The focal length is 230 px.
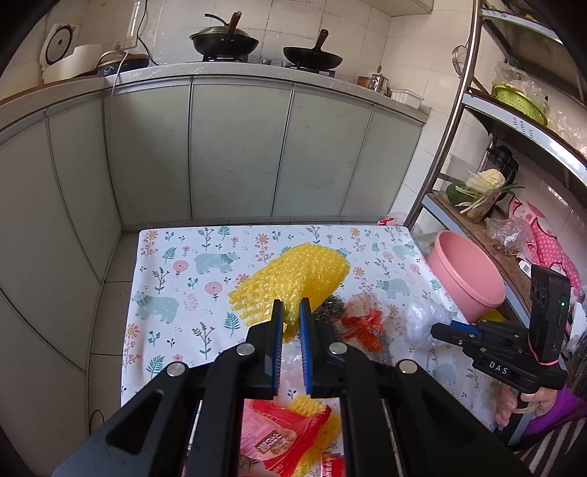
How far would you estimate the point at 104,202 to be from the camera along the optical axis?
68.5cm

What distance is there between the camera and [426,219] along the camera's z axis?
1.082 metres

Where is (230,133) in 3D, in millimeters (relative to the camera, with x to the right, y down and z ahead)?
(-246, -466, 797)

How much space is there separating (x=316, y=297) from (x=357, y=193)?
3.827 ft

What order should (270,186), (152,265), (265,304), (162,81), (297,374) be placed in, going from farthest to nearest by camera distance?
(270,186), (162,81), (152,265), (297,374), (265,304)

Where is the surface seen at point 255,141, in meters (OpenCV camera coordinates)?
(-0.155, -0.447, 0.853)

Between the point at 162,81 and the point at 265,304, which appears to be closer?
the point at 265,304

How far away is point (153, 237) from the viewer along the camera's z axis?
1.006ft

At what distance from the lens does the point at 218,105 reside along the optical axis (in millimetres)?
703

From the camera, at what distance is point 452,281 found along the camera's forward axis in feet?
1.137

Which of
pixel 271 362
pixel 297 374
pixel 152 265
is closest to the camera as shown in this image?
pixel 271 362

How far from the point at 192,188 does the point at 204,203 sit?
9.9cm

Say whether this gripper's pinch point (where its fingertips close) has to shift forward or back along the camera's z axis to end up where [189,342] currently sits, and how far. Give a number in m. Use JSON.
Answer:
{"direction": "forward", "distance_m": 0.085}

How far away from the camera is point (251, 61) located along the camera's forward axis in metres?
0.987

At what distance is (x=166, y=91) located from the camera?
22.99 inches

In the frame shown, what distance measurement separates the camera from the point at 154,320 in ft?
0.730

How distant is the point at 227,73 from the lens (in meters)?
0.614

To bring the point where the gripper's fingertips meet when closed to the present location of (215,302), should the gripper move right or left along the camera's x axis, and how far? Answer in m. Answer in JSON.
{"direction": "left", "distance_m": 0.095}

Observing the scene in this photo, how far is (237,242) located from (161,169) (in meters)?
0.727

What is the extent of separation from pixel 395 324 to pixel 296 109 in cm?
86.4

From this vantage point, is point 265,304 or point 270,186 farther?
point 270,186

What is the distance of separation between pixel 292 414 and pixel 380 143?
118.5 cm

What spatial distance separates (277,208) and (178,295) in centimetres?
91.4

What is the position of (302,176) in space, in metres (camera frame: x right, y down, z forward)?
(0.046, -0.348, 1.038)

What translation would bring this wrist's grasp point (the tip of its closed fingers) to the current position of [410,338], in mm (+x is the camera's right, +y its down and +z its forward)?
(127, 60, 75)

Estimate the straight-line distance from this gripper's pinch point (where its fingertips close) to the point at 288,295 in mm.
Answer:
9

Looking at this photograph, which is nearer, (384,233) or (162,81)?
(384,233)
